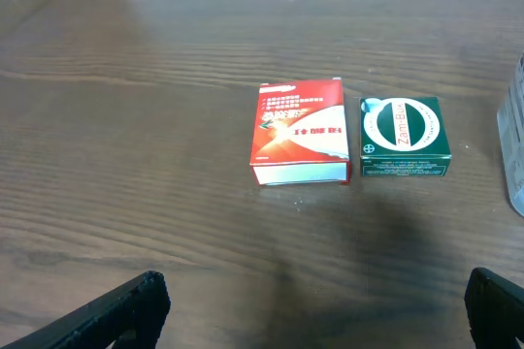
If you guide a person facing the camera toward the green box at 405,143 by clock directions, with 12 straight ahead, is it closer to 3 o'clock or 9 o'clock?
9 o'clock

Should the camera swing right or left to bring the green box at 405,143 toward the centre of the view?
right

